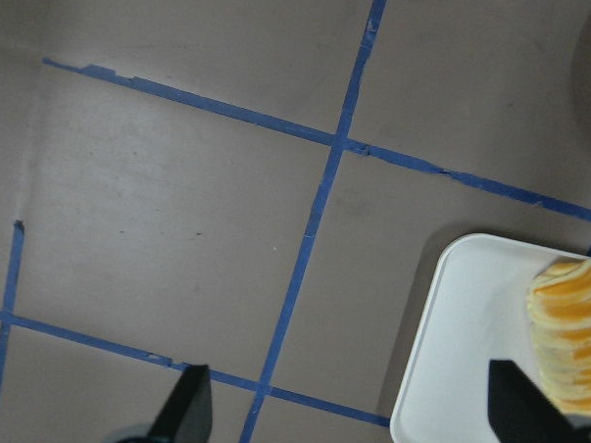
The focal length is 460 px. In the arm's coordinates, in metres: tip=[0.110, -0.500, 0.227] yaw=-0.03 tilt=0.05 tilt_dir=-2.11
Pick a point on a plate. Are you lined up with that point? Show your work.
Plate: pixel (474, 322)
Going straight down, the gripper lands at: (334, 233)
Gap right in the image ≈ 0.123 m
Gap up in the image ≈ -0.084 m
Image right, in the arm's axes = (cos(yaw), sin(yaw)) = (cos(-0.03), sin(-0.03)) = (1.000, -0.030)
Image up, in the arm's axes = (-sin(yaw), cos(yaw)) = (0.030, 1.000)
Move = gap right × image right + gap up × image up = 0.123 × (1.000, -0.030) + (-0.084) × (0.030, 1.000) = (0.120, -0.088) m
Goal = tip + move = (0.110, -0.500) + (0.120, -0.088) = (0.230, -0.588) m
Distance to move = √(0.120² + (-0.088)²) = 0.149 m
Lined up (within 0.02 m)? 0.149 ≥ 0.02, so no
